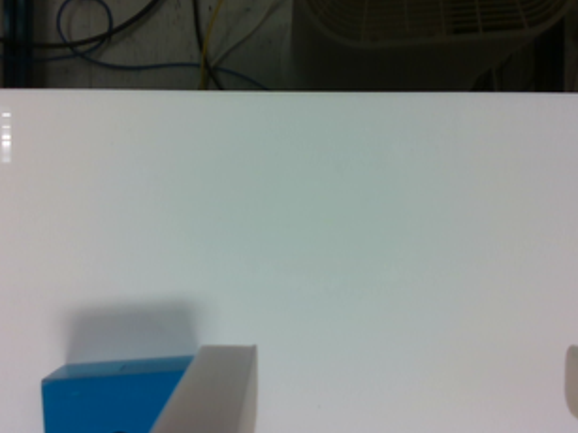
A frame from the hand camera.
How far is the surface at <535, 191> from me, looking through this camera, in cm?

30.3 cm.

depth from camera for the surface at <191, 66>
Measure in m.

1.211 m.

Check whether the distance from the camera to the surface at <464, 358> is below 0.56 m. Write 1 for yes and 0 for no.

1

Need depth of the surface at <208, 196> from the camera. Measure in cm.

30.2 cm.

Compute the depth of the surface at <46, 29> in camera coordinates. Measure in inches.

47.4 in.

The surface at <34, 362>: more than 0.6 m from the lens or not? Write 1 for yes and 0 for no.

0

